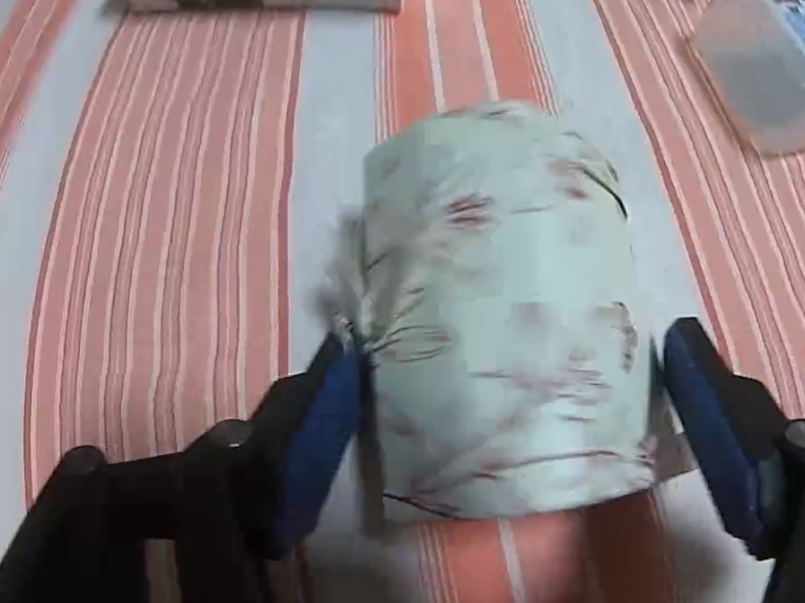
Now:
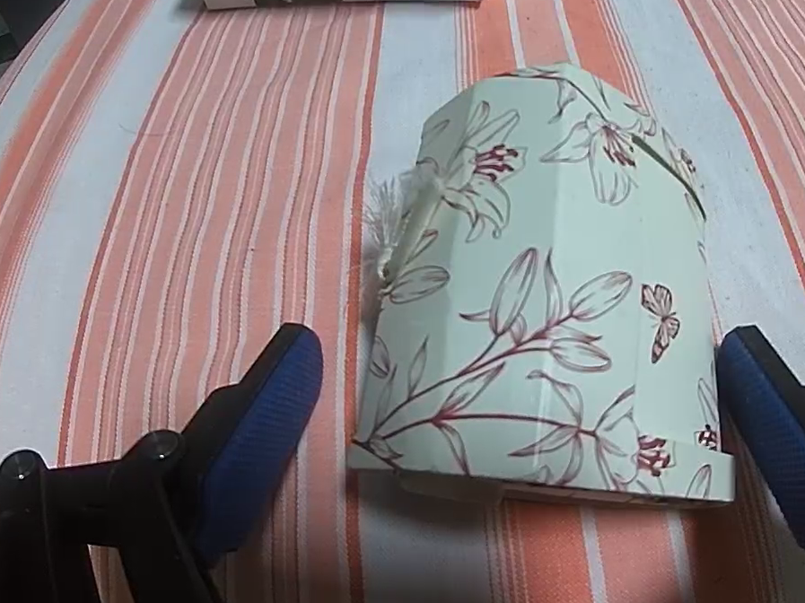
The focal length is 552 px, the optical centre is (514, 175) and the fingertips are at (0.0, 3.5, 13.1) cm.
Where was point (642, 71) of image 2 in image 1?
[556, 82]
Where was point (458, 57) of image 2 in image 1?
[377, 70]
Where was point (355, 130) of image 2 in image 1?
[278, 150]
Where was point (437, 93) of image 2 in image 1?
[358, 111]
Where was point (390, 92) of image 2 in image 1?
[311, 108]
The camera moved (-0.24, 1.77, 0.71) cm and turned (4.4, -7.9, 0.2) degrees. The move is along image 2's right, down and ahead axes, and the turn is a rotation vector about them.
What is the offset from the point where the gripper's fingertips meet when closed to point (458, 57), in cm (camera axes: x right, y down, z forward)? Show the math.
Match in image 1: (377, 70)
Lens distortion: small
With the camera's turn undone = (377, 70) rotated by (-4.4, 7.9, -0.2) degrees = (456, 116)
Parallax in y = 116 - 57 = 59 px
Pixels from centre = 116 - 175 = -59 px
Depth = (focal length · move down - pixels from centre · move ahead) / parallax = (552 · 1.77 - (-59) · 0.71) / 59 = (977.04 - (-41.89)) / 59 = 1018.93 / 59 = 17.3 cm
Right of the camera = (x - centre x) · depth / focal length = (458 - 514) · 17.3 / 552 = -1.8 cm
Down from the camera = (y - centre y) · depth / focal length = (57 - 175) · 17.3 / 552 = -3.7 cm
Offset = (right, down, depth) - fingertips = (-1.8, -3.7, 17.3) - (0.0, 3.5, 13.1) = (-1.8, -7.2, 4.2) cm
Between the fingers? no
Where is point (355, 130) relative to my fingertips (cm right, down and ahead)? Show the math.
Match in image 1: (278, 150)
Lens distortion: small
With the camera's turn undone = (278, 150) rotated by (-4.4, 7.9, -0.2) degrees = (364, 193)
Parallax in y = 193 - 130 = 63 px
Pixels from centre = 193 - 175 = 18 px
Depth = (focal length · move down - pixels from centre · move ahead) / parallax = (552 · 1.77 - 18 · 0.71) / 63 = (977.04 - 12.78) / 63 = 964.26 / 63 = 15.3 cm
Right of the camera = (x - centre x) · depth / focal length = (355 - 514) · 15.3 / 552 = -4.4 cm
Down from the camera = (y - centre y) · depth / focal length = (130 - 175) · 15.3 / 552 = -1.2 cm
Offset = (right, down, depth) - fingertips = (-4.4, -1.2, 15.3) - (0.0, 3.5, 13.1) = (-4.4, -4.7, 2.2) cm
Between the fingers? no
